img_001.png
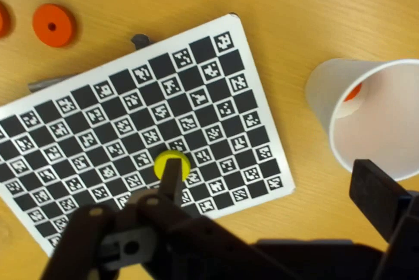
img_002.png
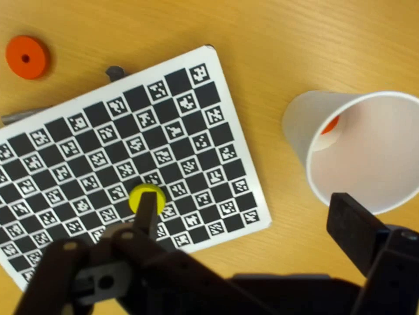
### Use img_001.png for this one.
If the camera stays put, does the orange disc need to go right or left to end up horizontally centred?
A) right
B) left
A)

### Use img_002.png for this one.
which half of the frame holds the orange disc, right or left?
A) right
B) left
B)

